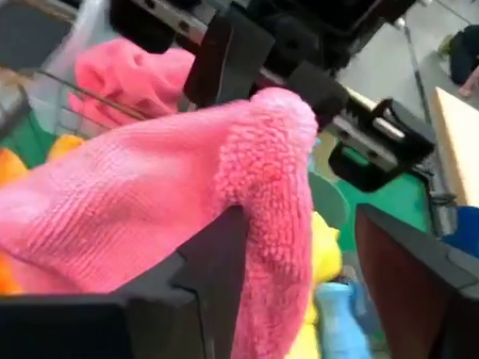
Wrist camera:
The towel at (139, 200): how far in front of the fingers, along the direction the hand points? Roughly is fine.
15 millimetres.

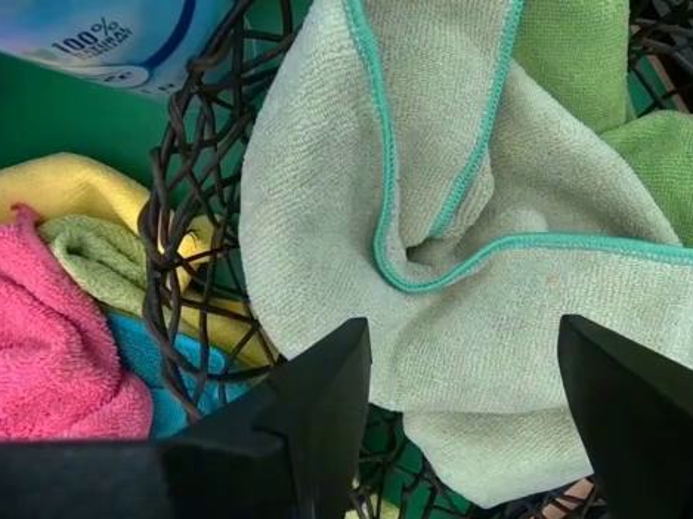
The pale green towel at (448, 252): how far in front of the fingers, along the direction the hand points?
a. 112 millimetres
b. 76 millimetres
a

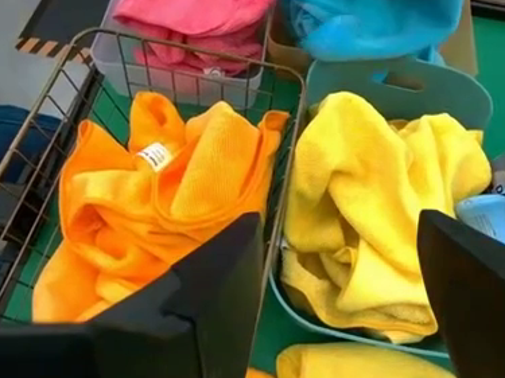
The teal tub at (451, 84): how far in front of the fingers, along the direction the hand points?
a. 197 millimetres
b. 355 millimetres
b

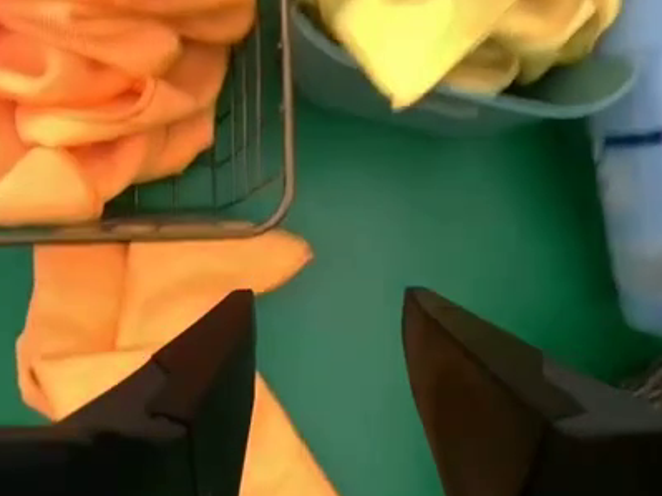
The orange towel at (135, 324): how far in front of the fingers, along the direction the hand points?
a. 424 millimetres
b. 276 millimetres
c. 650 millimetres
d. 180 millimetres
d

